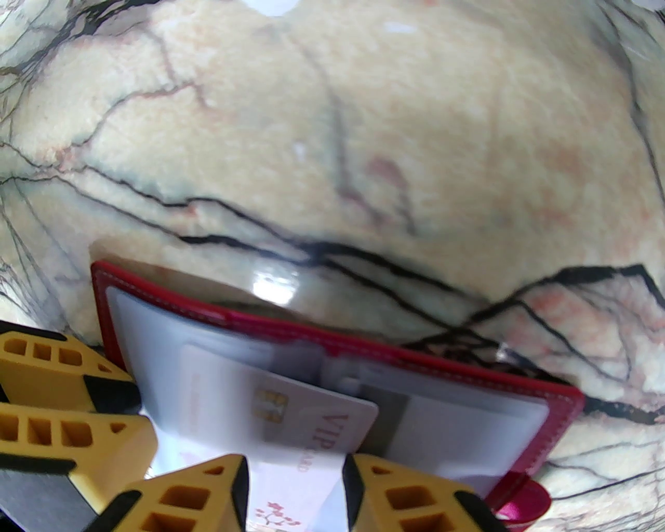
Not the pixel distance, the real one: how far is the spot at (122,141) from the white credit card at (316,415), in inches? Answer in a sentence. The real-world distance between the spot at (122,141) and the white credit card at (316,415) is approximately 3.7 inches.
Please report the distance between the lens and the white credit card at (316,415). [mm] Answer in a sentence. From where the picture was taken, the white credit card at (316,415) is about 86 millimeters away.
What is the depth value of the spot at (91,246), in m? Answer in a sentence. Relative to the camera, the spot at (91,246) sits at a depth of 0.105 meters.
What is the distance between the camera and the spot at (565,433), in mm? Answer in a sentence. The spot at (565,433) is at a depth of 71 millimeters.
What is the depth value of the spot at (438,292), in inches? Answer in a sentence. The depth of the spot at (438,292) is 2.9 inches.
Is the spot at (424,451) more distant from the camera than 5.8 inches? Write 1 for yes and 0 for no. 0
